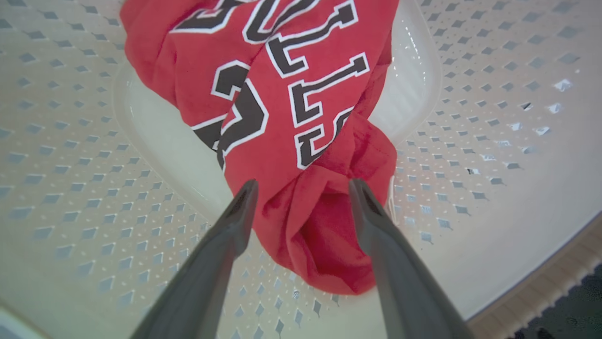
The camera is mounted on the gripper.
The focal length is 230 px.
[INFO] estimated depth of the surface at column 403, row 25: 20.5 cm.
